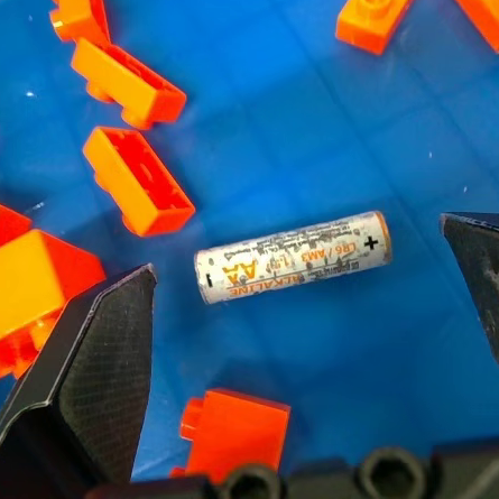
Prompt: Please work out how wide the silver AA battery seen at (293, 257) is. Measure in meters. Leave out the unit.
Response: 0.013

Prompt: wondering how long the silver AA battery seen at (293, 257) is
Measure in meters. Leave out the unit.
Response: 0.047

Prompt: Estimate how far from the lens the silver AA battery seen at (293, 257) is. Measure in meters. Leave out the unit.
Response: 0.107

